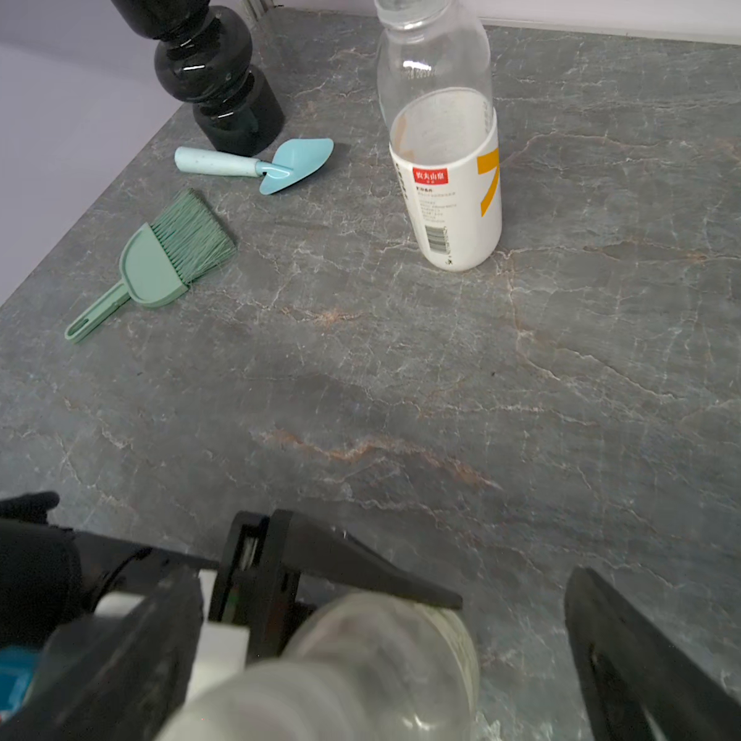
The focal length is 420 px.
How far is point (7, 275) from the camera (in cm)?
51.1
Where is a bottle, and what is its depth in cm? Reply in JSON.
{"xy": [433, 50], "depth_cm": 20.7}
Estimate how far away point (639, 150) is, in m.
0.334
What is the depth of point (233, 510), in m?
0.306
